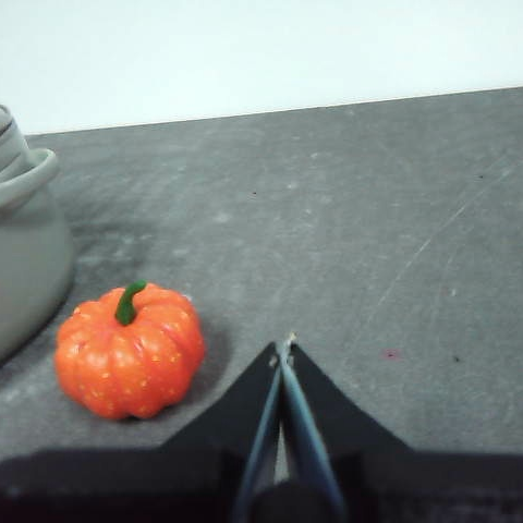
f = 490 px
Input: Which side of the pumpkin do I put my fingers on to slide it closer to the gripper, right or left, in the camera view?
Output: left
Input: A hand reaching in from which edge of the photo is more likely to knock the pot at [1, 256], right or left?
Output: left
